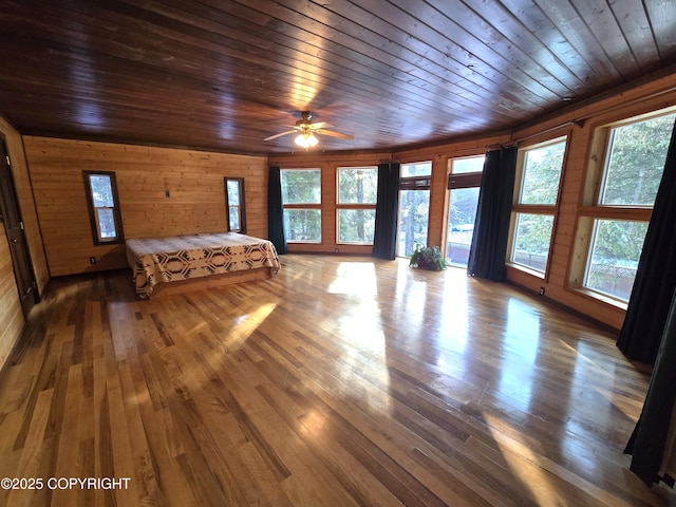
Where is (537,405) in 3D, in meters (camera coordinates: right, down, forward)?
(1.38, 1.05, 1.96)

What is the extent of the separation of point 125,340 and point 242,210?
441 cm

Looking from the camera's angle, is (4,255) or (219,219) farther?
(219,219)

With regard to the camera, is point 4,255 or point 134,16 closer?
point 134,16

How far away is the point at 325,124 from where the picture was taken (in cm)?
403

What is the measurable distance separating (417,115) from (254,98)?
2119 mm

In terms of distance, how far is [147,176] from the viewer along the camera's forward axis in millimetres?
5418

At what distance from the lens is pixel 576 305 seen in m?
3.44

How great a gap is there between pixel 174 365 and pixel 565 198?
4.76 metres

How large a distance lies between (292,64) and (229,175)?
4.61m

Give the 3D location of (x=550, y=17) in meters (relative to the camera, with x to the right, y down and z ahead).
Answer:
(1.34, -1.48, 1.77)

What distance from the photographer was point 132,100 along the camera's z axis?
3.15 meters

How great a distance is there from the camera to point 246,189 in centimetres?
671

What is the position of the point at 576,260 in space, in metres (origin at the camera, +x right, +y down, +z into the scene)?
(2.96, 0.09, 3.51)

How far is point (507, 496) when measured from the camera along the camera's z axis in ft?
4.44

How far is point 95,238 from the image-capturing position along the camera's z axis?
5074 millimetres

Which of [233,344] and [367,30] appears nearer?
[367,30]

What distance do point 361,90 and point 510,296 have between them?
3.44 m

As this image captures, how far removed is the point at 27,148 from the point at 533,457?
708 centimetres

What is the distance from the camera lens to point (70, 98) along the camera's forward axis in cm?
306

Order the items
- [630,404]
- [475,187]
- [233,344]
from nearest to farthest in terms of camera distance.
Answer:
1. [630,404]
2. [233,344]
3. [475,187]

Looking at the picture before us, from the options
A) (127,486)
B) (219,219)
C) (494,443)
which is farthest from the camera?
(219,219)

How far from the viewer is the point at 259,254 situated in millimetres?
4840
